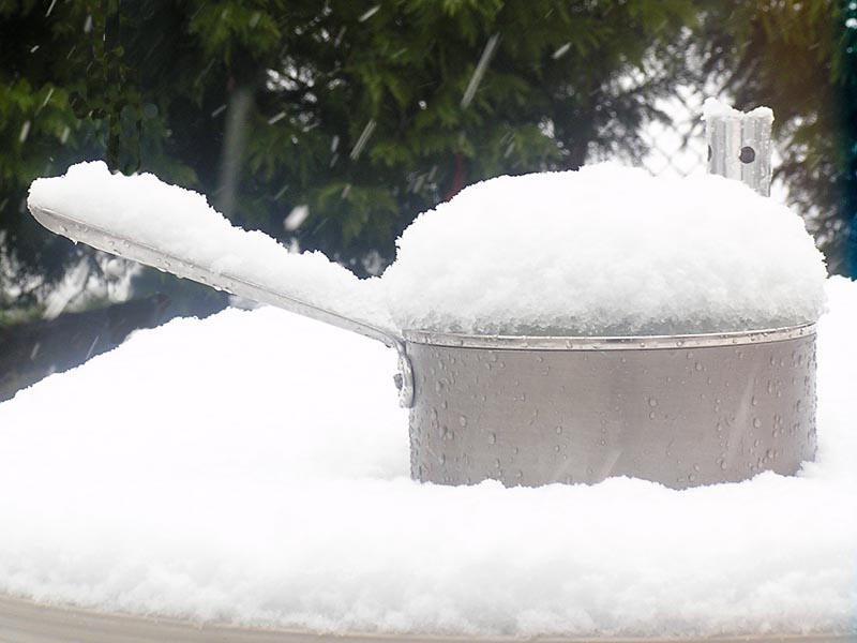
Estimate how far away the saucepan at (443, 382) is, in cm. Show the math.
Edges: (29, 210), (774, 117)
True span ≈ 33.6 cm
Apparent span = sqrt((774 - 29)^2 + (210 - 117)^2) = 751 px
Focal length ≈ 2660 px
Depth = focal length * true span / apparent span = 2660 * 33.6 / 751 = 119.0 cm
